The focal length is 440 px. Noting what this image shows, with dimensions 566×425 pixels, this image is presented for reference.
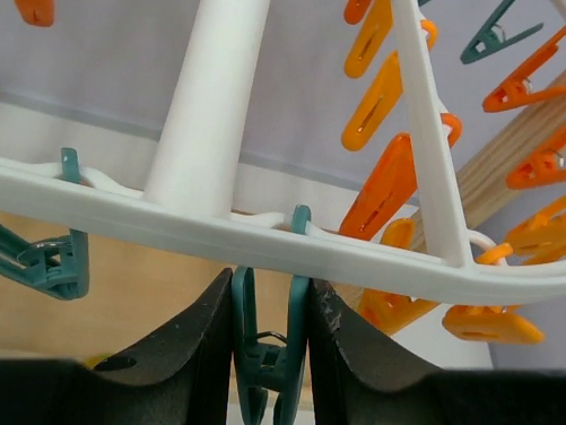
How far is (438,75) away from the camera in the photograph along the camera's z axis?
2.018 ft

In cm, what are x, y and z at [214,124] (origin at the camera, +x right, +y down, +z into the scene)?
(-2.0, -2.5, 12.9)

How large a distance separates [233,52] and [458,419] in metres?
0.131

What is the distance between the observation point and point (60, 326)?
496mm

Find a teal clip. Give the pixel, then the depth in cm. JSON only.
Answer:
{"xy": [269, 363], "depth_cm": 12.8}

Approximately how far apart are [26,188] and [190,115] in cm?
4.7

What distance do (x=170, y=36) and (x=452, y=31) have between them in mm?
361

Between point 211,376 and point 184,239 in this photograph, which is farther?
point 184,239

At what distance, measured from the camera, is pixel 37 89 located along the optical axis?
65.3 cm

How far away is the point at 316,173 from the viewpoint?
76.7 centimetres

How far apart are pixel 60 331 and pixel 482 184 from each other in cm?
45.9

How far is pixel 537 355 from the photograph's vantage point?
641 mm

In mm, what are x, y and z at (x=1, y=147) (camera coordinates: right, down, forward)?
(-384, -89, 599)

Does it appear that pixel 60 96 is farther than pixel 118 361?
Yes

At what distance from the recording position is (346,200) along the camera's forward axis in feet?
2.462

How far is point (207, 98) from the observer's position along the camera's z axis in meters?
0.132

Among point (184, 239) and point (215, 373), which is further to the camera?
point (184, 239)

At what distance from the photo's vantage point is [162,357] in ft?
0.254
